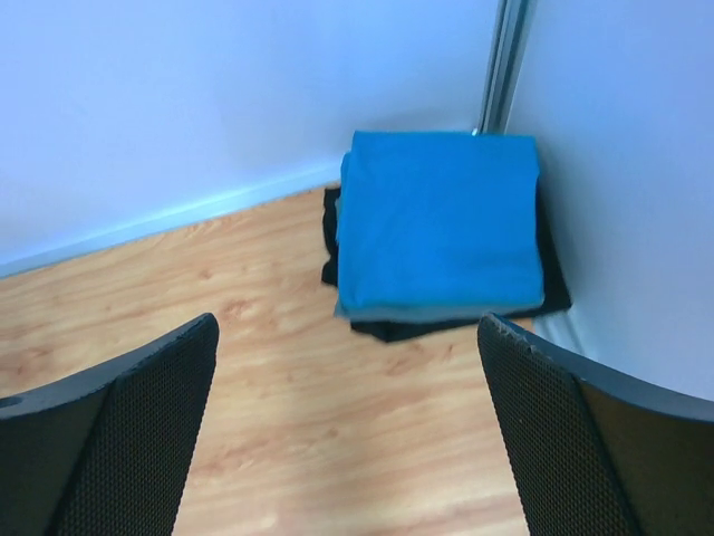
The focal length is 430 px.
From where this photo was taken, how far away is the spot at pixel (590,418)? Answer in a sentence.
The camera sees the spot at pixel (590,418) at a depth of 8.1 centimetres.
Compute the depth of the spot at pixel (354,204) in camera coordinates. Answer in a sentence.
The depth of the spot at pixel (354,204) is 48.6 centimetres.
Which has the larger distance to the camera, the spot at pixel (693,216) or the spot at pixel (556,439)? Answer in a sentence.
Between the spot at pixel (693,216) and the spot at pixel (556,439), the object deeper in the scene is the spot at pixel (693,216).
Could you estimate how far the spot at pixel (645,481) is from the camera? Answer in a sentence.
The spot at pixel (645,481) is at a depth of 6.6 centimetres.
